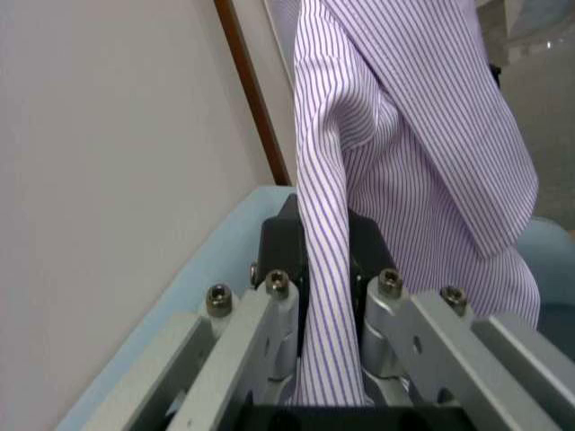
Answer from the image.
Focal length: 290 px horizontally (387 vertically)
Tell me the distance between the spot at (x=310, y=170) and the spot at (x=232, y=38). (in inches) Round it.
34
Is the spot at (x=329, y=170) more than 3 inches from where the picture was taken?
yes
How far back from the lens is the spot at (x=310, y=170)? (in inches) Round it.
5
The spot at (x=232, y=38) is how far from the camera? (in inches) Round it.
34
Estimate depth: the spot at (x=320, y=134). (in inches) Round it.
5
